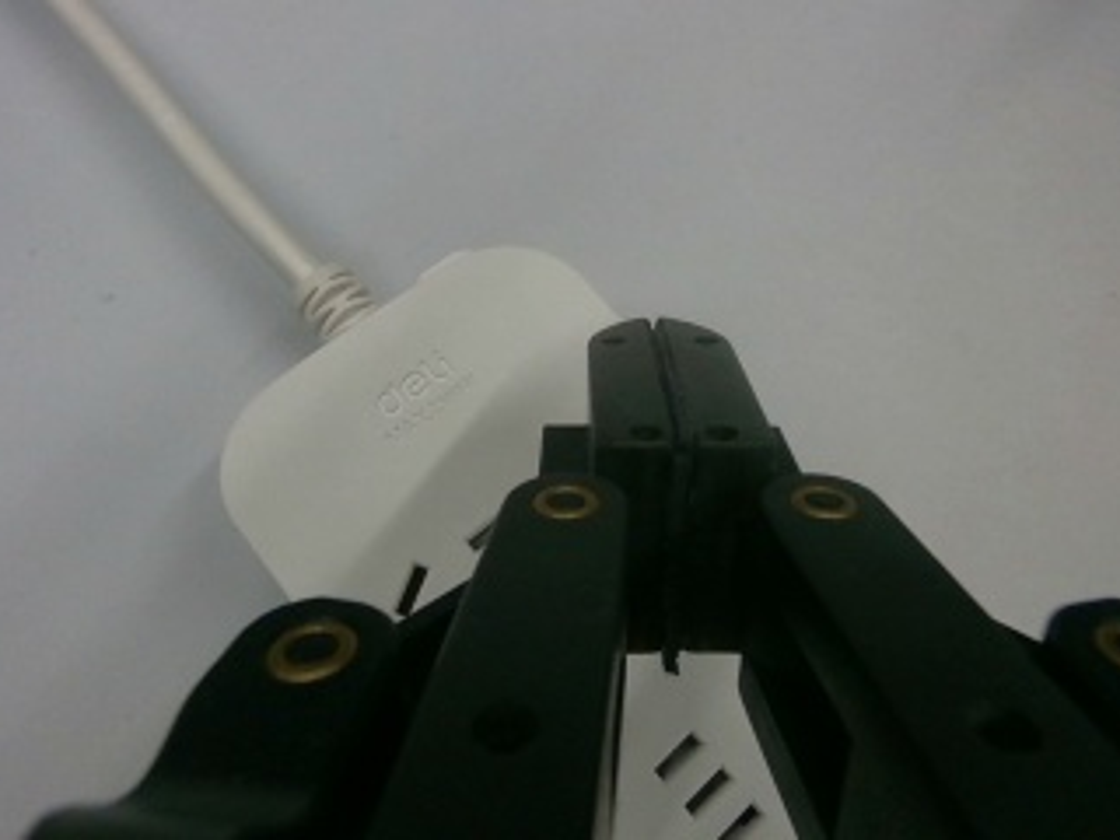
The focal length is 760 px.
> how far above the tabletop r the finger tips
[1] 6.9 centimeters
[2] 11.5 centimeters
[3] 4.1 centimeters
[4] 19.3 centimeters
[3]
